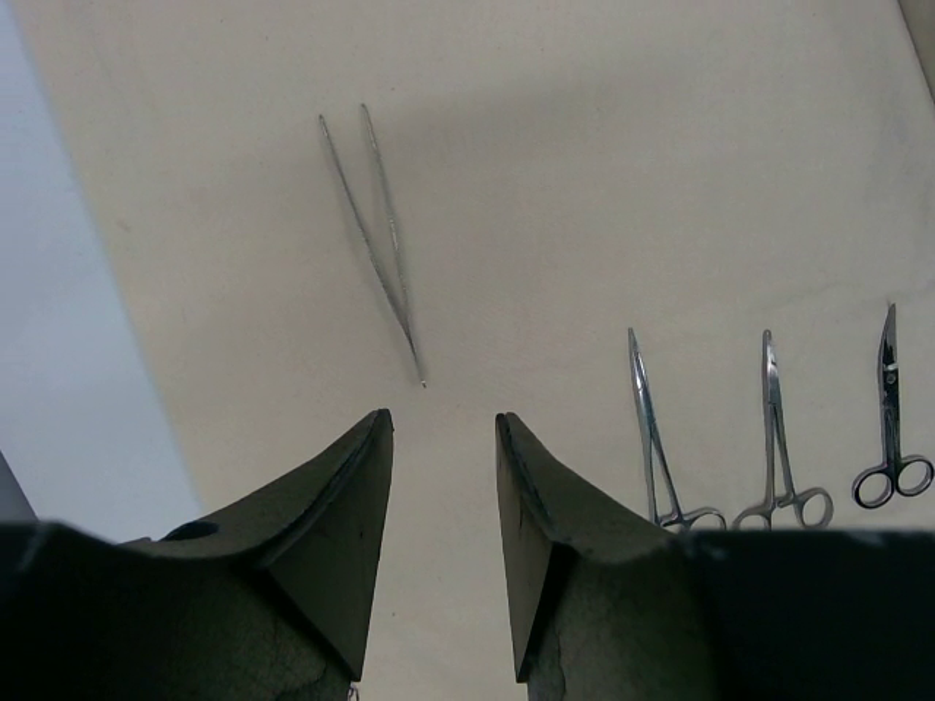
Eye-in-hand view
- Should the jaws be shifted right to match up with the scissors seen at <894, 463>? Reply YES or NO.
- YES
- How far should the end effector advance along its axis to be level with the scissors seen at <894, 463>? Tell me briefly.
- Looks like 9.6 centimeters.
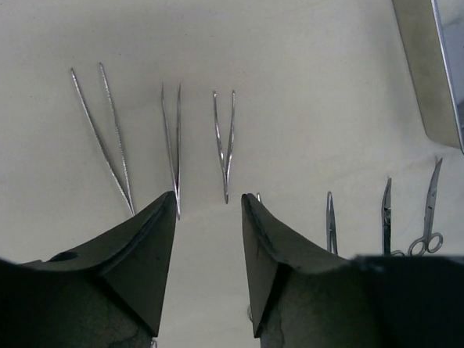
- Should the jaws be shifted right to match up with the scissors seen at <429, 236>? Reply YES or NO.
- YES
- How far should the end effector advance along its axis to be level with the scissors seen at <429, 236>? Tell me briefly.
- Looks like 9.4 centimeters.
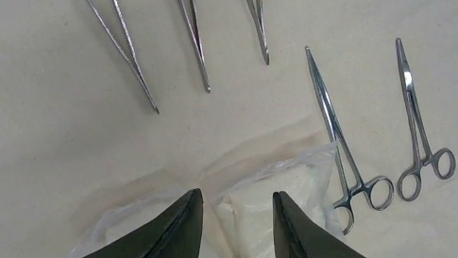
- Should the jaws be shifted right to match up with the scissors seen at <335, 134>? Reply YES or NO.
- YES
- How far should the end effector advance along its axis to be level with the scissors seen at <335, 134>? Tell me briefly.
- Looks like 11.6 centimeters.
